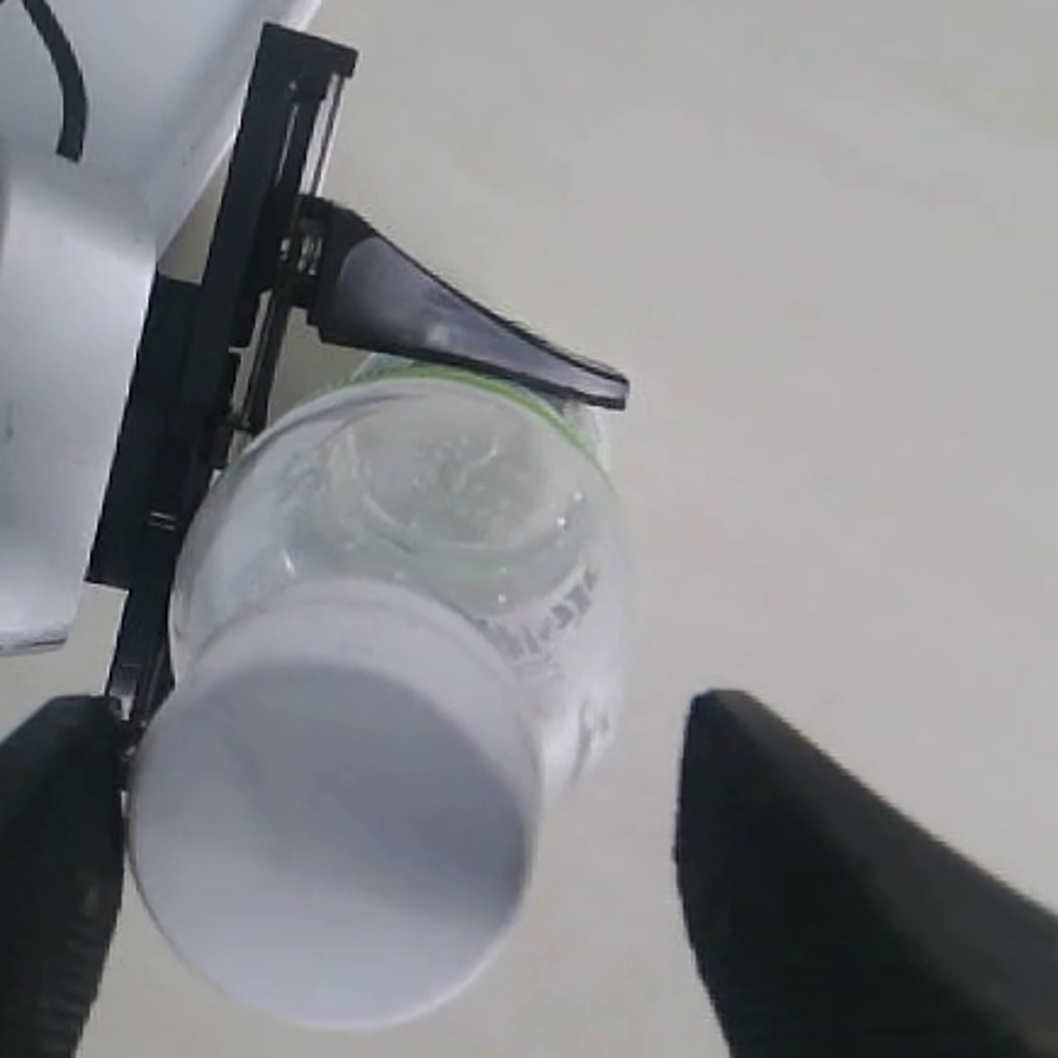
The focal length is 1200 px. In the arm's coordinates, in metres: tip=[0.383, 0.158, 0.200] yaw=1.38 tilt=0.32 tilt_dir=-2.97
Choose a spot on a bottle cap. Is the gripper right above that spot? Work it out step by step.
Bottle cap: at (336, 847)
Where the gripper would land: (406, 784)
Offset right in the picture ≈ -0.006 m
Offset up in the picture ≈ -0.003 m
Picture right, in the arm's axes = (cos(yaw), sin(yaw)) = (cos(1.38), sin(1.38)) = (0.190, 0.982)
Picture up, in the arm's axes = (-sin(yaw), cos(yaw)) = (-0.982, 0.190)
Move = offset right · picture right + offset up · picture up = -0.006 · (0.190, 0.982) + (-0.003) · (-0.982, 0.190) = (0.002, -0.006) m
Target = tip + move = (0.383, 0.158) + (0.002, -0.006) = (0.385, 0.152) m
Length of the move = √(0.002² + (-0.006)²) = 0.006 m
Lined up (within 0.02 m)? 0.006 < 0.02, so yes
